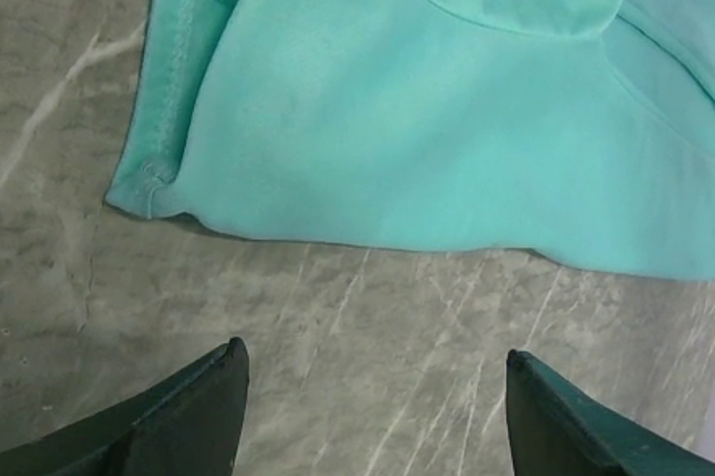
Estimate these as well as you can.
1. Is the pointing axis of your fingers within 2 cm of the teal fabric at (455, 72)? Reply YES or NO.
NO.
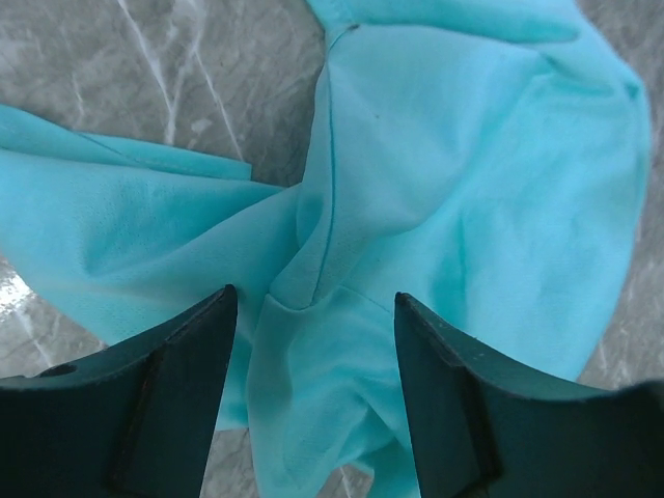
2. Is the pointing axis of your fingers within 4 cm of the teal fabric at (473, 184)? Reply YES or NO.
NO.
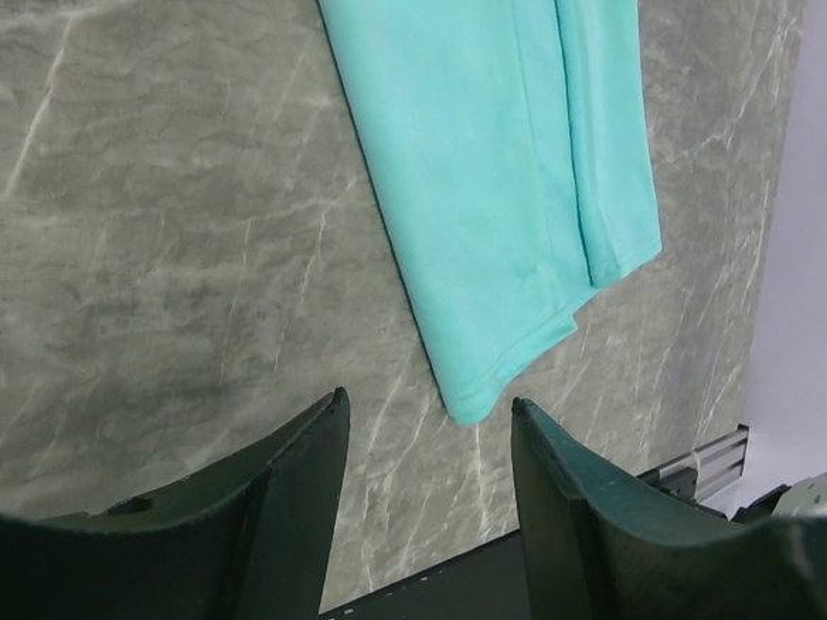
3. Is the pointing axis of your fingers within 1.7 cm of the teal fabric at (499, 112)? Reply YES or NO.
NO.
